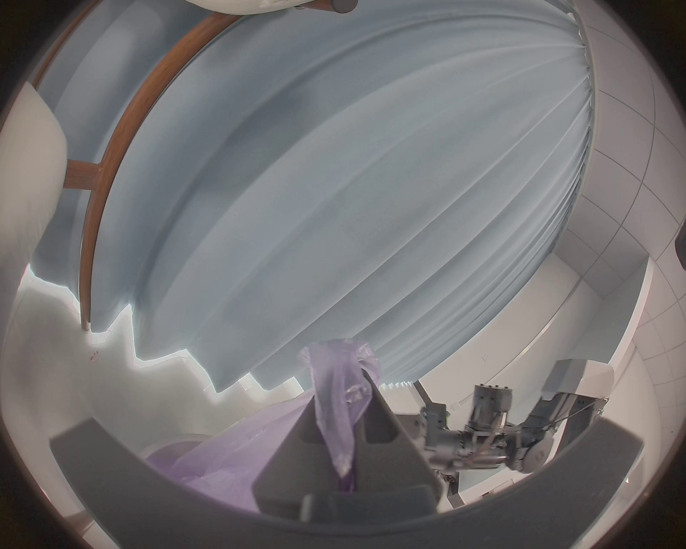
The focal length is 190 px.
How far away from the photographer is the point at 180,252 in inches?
9.02

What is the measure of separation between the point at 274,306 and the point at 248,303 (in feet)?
0.207

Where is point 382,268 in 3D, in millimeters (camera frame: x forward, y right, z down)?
(438, 95, -17)

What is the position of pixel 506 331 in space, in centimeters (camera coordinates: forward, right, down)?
(165.2, 190.5, 65.2)

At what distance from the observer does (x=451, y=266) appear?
545mm

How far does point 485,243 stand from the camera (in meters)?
0.517

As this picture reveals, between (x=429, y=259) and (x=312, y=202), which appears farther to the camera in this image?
(x=429, y=259)

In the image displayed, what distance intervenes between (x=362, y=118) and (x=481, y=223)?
0.394m

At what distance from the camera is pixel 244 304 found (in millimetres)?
366

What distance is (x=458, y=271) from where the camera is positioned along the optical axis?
547mm

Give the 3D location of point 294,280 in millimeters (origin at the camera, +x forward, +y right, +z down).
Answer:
(346, -91, 10)

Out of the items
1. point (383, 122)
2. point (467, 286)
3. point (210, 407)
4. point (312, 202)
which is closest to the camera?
point (383, 122)

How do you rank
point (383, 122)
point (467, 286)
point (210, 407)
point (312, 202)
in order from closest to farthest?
point (383, 122) → point (312, 202) → point (210, 407) → point (467, 286)

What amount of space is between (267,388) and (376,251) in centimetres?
56.7

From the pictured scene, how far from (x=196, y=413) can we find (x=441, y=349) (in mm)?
1607

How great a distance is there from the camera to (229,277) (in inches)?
12.45

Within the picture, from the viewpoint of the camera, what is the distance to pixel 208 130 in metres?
0.190

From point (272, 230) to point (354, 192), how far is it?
6.17 inches

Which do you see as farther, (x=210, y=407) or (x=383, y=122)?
(x=210, y=407)

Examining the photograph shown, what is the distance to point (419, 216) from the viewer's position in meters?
0.301

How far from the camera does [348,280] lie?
0.333m

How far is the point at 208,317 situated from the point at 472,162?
64.3 cm

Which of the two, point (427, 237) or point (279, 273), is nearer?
point (279, 273)
